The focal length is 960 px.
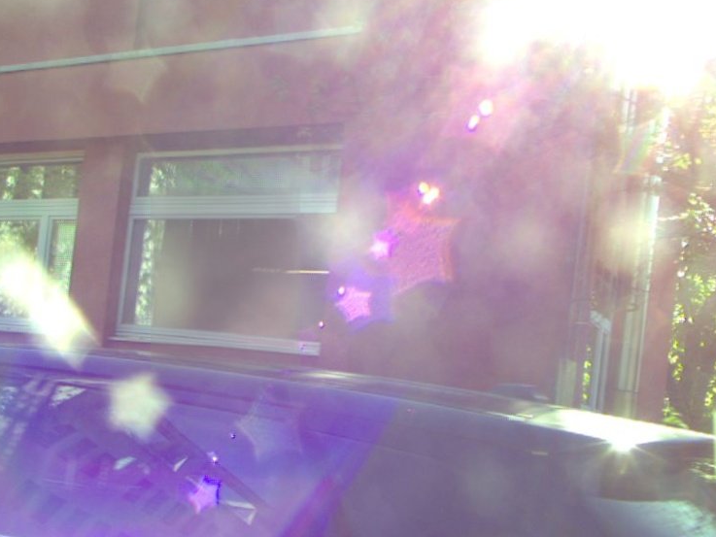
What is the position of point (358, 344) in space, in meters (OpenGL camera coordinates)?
(0.00, -0.62, -8.08)

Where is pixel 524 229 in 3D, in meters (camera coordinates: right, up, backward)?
(1.62, 0.35, -9.94)

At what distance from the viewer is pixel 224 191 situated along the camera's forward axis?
9.49 m

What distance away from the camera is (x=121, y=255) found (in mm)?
9668

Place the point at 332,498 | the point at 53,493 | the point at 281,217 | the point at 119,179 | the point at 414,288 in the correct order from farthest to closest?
the point at 119,179, the point at 281,217, the point at 414,288, the point at 53,493, the point at 332,498

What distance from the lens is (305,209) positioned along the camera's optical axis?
8.98 meters

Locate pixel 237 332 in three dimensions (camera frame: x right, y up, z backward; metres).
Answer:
(-1.16, -0.58, -9.12)

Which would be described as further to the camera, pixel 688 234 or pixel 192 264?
pixel 192 264

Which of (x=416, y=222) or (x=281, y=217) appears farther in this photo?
(x=281, y=217)

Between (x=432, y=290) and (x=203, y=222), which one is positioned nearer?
(x=432, y=290)

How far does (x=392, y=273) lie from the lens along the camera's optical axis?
808 cm

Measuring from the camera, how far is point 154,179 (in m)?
9.79

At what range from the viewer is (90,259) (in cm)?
968

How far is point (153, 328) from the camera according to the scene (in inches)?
372

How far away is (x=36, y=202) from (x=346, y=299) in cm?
415

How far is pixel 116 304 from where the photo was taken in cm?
961

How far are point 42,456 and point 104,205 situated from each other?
7.75 metres

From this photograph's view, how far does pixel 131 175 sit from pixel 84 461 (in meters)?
7.62

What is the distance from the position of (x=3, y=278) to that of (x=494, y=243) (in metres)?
6.66

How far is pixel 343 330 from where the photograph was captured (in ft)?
26.7

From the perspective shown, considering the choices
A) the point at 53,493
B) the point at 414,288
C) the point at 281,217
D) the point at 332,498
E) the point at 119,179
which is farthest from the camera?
the point at 119,179

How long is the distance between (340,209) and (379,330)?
108 centimetres

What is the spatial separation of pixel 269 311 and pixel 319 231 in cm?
440
